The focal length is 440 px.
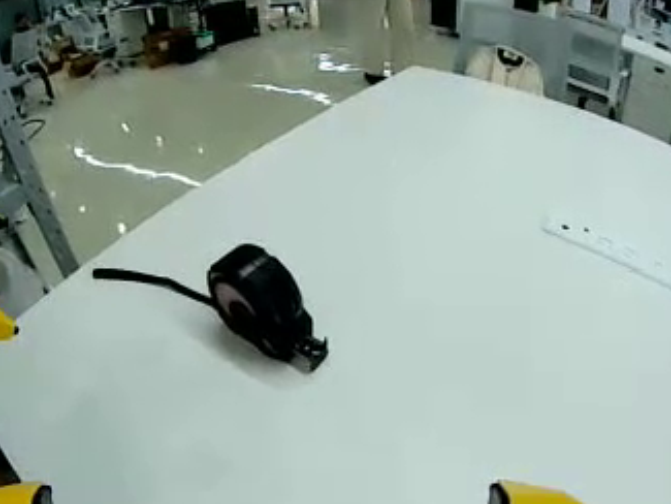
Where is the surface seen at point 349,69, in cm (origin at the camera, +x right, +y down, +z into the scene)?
(16.8, -166.8, 375.7)

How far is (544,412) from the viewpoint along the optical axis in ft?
1.057

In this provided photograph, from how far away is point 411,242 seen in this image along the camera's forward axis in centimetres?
49.8

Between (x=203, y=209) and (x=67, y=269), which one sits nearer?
(x=203, y=209)

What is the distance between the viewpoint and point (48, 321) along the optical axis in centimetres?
40.1

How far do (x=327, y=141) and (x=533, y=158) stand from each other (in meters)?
0.354

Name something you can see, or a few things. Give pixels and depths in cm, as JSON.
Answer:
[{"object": "small blade hook", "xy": [312, 356], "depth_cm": 35.9}]

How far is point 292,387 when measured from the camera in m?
0.347

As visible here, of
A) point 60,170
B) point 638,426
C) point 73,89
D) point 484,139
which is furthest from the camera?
point 73,89

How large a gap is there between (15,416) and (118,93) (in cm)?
411.6

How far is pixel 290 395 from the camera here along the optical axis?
1.118ft

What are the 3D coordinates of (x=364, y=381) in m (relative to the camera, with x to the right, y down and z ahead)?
(0.026, 0.107, 0.353)

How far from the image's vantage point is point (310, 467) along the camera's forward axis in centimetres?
29.1

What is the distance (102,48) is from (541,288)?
5.342m

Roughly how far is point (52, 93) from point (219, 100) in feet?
6.794

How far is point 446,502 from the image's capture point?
26.8 centimetres

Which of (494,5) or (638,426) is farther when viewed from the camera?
(494,5)

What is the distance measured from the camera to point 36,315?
40.7cm
